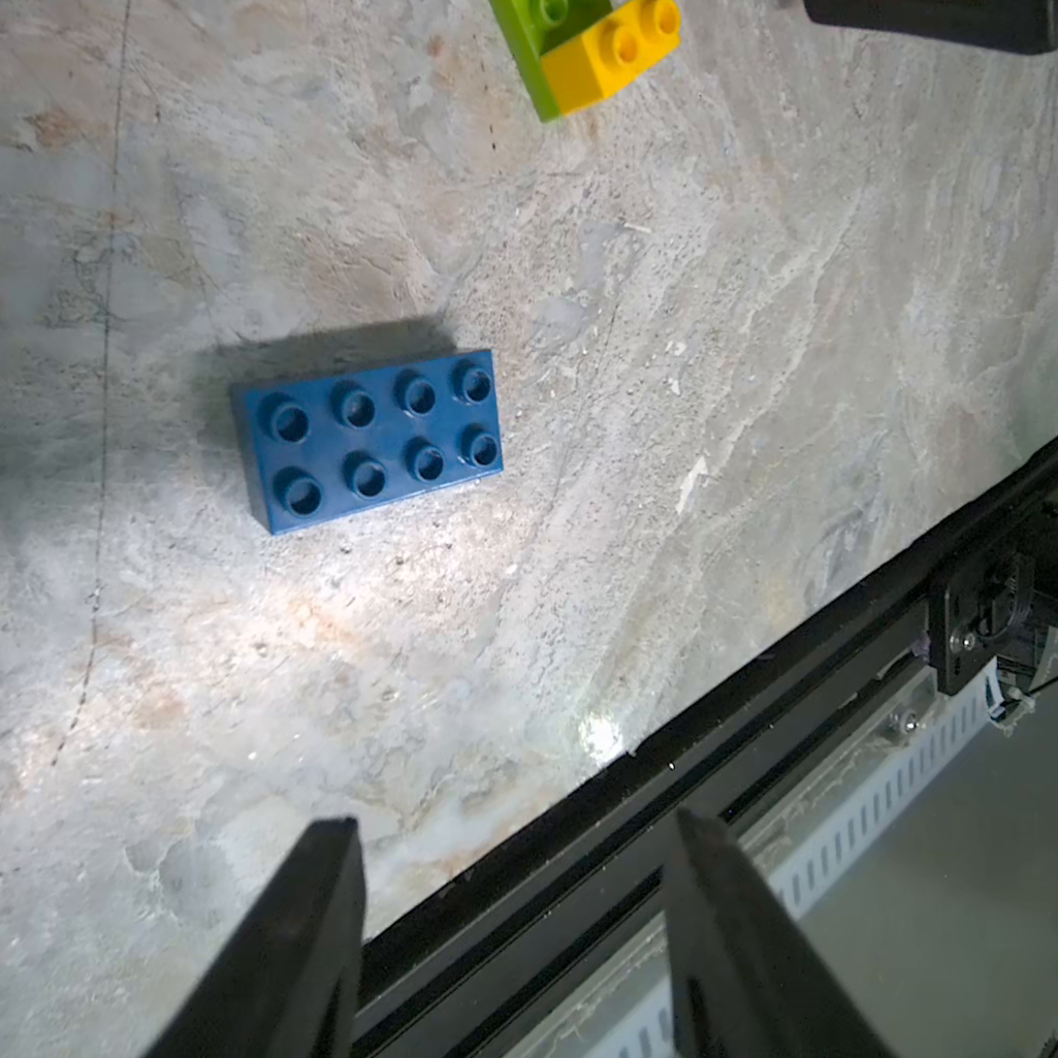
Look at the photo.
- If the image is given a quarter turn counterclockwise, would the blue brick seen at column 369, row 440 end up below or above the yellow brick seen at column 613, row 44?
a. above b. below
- b.
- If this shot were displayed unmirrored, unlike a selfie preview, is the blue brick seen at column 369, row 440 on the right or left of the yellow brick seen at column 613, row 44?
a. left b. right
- a.
